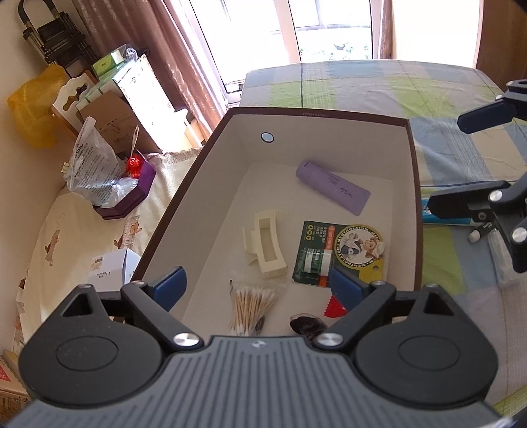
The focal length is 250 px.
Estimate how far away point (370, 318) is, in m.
0.07
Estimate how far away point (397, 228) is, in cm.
26.8
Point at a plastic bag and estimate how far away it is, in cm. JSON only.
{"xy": [94, 171], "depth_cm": 82.6}
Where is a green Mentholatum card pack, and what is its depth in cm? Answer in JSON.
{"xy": [339, 250], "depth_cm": 30.1}
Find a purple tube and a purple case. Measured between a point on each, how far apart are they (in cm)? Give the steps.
Purple tube: pixel (333, 191), depth ≈ 33.5 cm
Purple case: pixel (128, 198), depth ≈ 82.2 cm
Gap across the image ≈ 58.5 cm
Depth gap = 82.2 − 33.5 = 48.7 cm
Total distance = √(gap across the image² + depth gap²) = √(58.5² + 48.7²) = 76.1 cm
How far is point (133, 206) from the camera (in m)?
0.85
